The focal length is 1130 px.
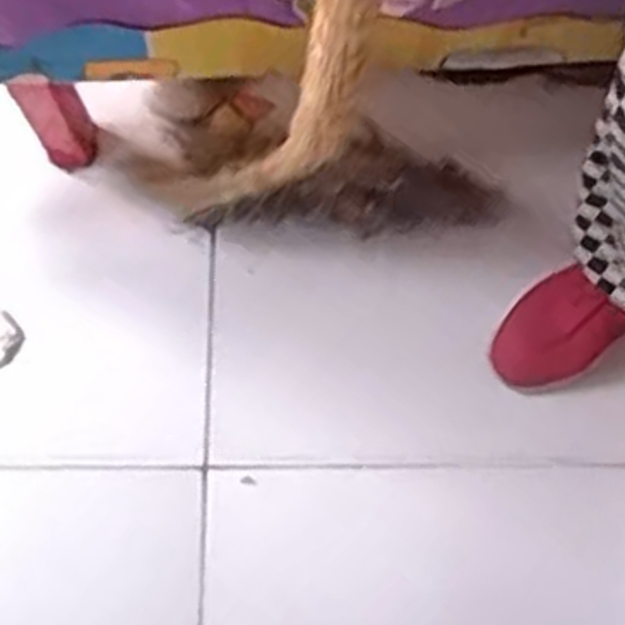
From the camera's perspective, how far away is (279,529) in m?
1.079

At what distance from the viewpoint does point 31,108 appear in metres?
1.079

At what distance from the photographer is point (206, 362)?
1.121 meters

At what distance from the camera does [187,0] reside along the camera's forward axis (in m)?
0.877

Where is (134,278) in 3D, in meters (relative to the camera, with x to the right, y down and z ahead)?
(-0.181, -0.034, 1.146)

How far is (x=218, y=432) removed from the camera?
1.170 meters

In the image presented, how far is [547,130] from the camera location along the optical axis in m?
1.217

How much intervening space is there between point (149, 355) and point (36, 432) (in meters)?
0.134

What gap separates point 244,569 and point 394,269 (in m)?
0.373

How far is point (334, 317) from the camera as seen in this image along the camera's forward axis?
1.221m

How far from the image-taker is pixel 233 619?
1.050 meters

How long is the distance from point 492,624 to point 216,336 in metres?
0.389

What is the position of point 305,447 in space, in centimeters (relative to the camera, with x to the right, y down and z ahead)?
(-0.8, 14.8, 123.0)

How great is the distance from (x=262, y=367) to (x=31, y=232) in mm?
275

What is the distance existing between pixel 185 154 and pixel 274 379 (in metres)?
0.252

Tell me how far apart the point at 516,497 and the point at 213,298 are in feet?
1.179

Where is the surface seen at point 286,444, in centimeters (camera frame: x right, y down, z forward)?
(-2.8, 14.3, 121.9)

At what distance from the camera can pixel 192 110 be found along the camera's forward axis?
1.191 metres
